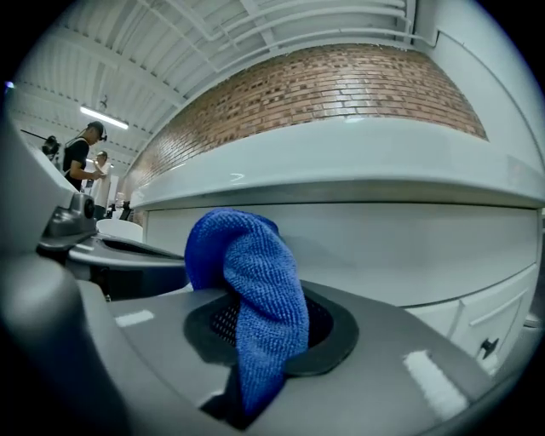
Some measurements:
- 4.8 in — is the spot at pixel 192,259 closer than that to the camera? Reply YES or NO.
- YES
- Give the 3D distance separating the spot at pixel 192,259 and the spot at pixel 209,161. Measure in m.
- Roughly 0.090 m in a straight line.
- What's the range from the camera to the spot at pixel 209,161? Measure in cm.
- About 11.2 cm from the camera.
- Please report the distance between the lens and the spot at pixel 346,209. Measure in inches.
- Maybe 4.0 in.
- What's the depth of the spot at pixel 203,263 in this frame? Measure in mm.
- Close to 77 mm.
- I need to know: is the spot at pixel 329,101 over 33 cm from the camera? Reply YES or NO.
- YES
